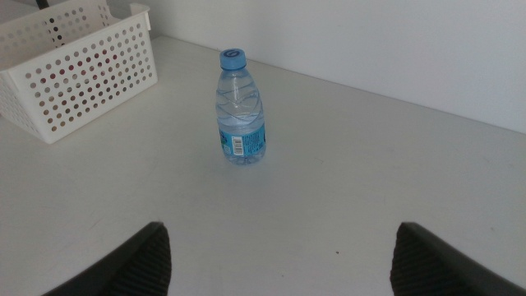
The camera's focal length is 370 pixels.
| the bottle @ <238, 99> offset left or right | Left: 3.9 cm. |
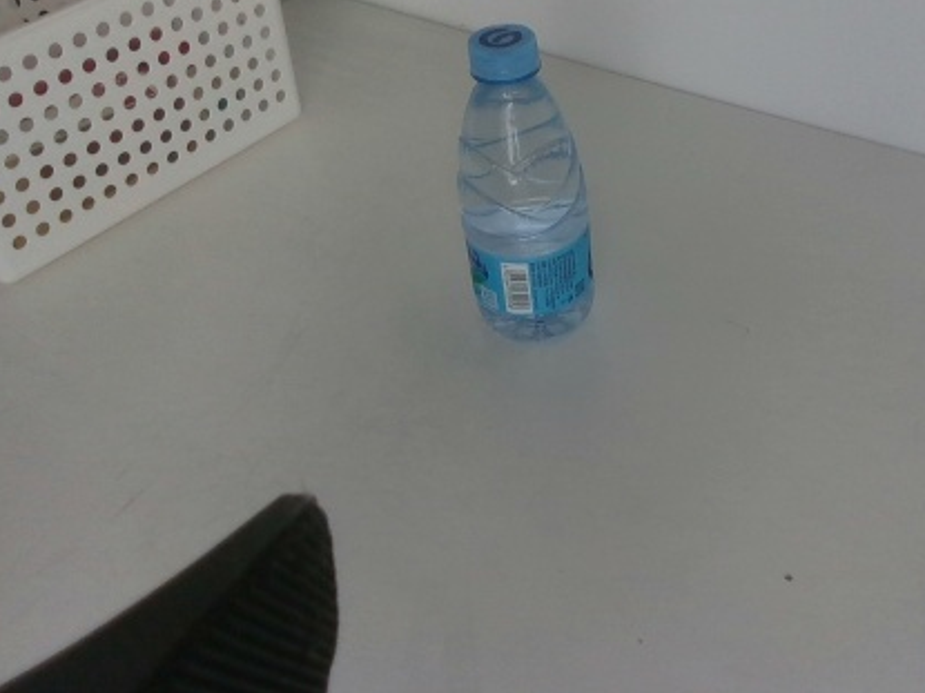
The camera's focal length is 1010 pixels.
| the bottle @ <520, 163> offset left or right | Left: 3.9 cm. |
